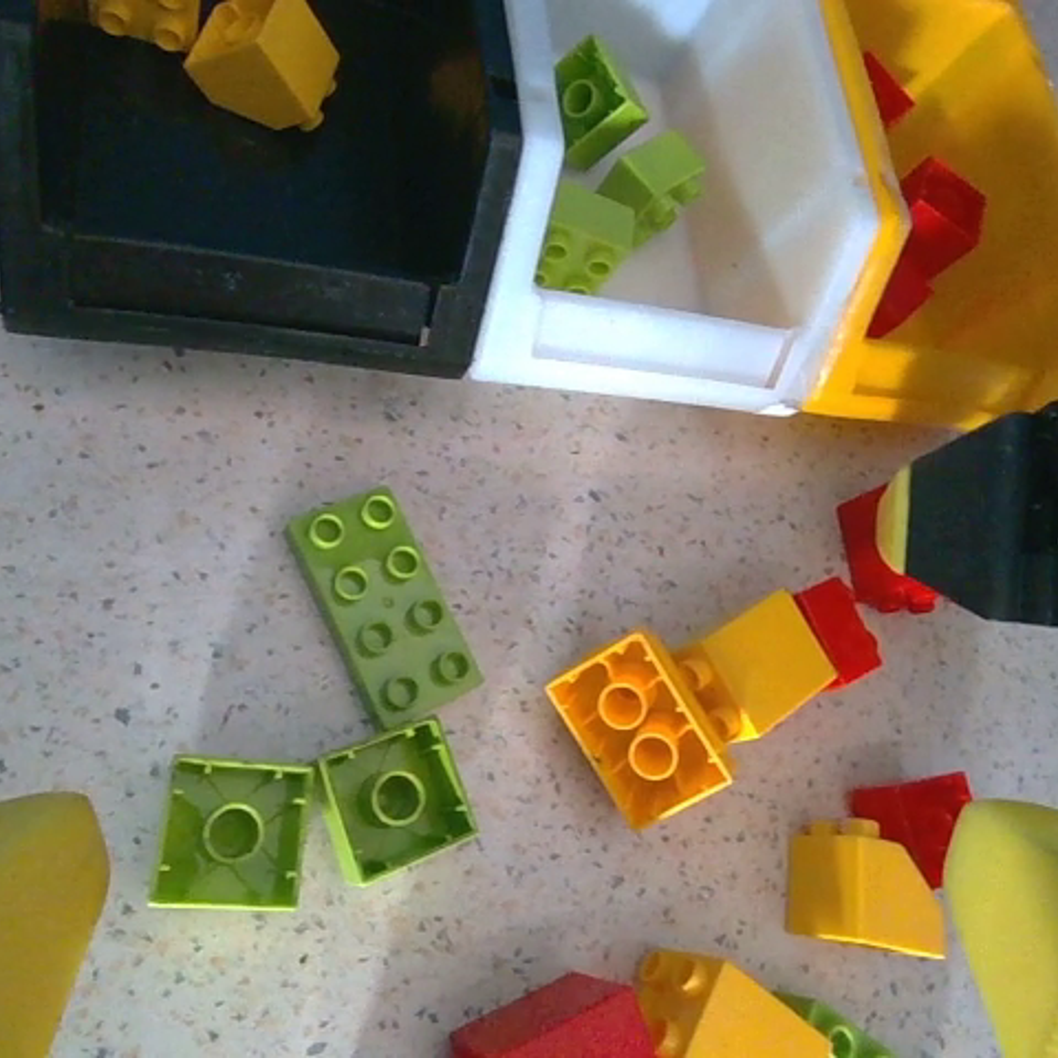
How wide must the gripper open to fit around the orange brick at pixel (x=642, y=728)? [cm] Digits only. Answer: 3.5
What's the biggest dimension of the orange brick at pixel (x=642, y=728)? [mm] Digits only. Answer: 49
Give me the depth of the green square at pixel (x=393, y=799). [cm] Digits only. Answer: 21.3
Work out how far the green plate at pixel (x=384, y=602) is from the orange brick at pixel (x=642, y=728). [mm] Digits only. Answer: 80
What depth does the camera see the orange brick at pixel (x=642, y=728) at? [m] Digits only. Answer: 0.242
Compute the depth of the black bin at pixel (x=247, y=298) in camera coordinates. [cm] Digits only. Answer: 22.2
